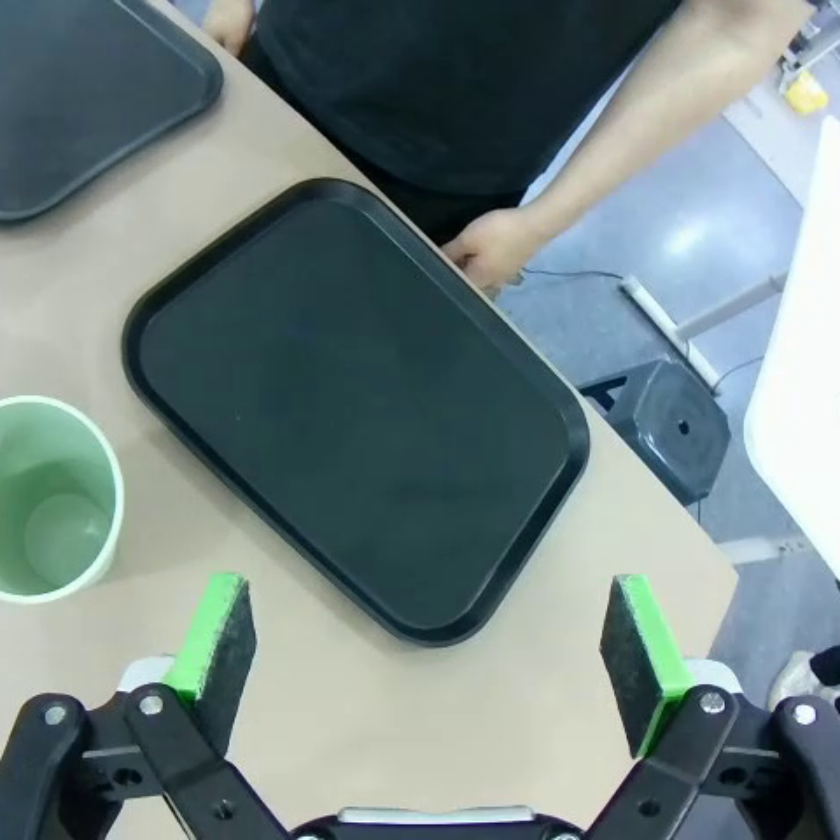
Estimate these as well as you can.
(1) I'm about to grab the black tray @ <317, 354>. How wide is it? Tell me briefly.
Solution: I'd estimate 13 in.
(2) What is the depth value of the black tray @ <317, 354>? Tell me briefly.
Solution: The camera is 18 in from the black tray @ <317, 354>.
